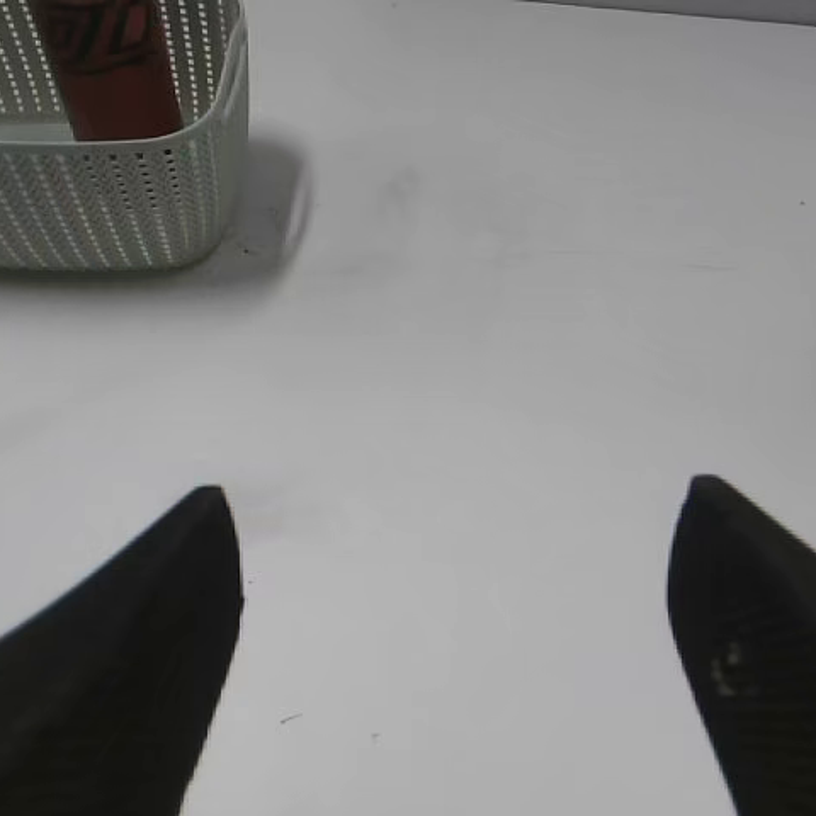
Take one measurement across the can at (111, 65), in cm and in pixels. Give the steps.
True size ≈ 5.1 cm
Endpoints: (55, 75), (168, 55)
Size in the image = √((168 - 55)² + (75 - 55)²) = 115 px
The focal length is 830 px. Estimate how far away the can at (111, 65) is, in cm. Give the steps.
Distance = focal length · true size / size in the image = 830 · 5.1 / 115 = 36.8 cm
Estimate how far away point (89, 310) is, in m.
0.414
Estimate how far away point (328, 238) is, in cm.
45.2
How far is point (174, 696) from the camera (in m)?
0.096
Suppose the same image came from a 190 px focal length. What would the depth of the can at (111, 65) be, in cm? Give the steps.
Distance = focal length · true size / size in the image = 190 · 5.1 / 115 = 8.4 cm
